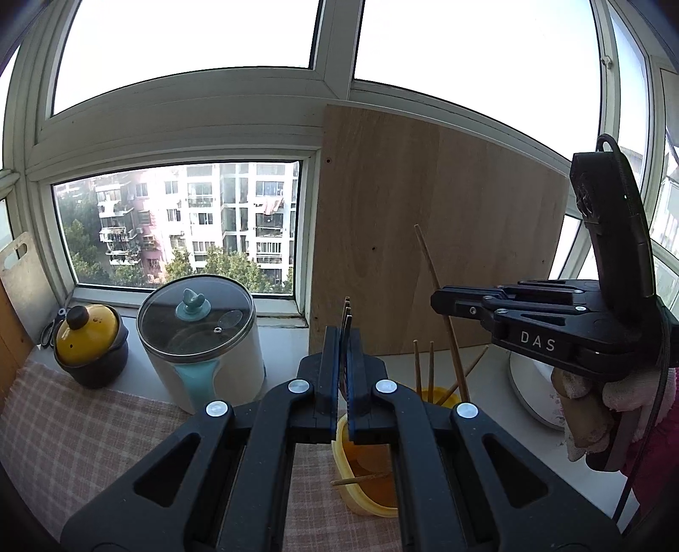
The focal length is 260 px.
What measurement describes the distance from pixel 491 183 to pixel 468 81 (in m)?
0.234

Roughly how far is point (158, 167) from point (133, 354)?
1.158ft

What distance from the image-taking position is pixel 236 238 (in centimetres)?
47.9

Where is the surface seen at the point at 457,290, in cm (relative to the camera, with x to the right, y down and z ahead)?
(8.3, 1.6, 17.2)

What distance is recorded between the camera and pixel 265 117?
319mm

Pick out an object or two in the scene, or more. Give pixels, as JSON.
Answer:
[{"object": "yellow plastic container", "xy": [352, 459]}]

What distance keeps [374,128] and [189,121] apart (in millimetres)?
274

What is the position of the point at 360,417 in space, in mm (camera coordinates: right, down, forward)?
(6, 45, 69)

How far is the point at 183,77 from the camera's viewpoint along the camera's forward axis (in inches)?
10.35

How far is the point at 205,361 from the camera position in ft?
0.792

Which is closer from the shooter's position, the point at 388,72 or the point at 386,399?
the point at 386,399

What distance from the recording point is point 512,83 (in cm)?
38.6

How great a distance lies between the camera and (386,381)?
3.16 inches

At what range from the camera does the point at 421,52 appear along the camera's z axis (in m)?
0.348

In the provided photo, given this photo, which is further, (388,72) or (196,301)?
(388,72)

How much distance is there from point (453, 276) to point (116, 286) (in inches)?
29.57

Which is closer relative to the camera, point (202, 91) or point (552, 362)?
point (552, 362)

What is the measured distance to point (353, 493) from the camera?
0.150m
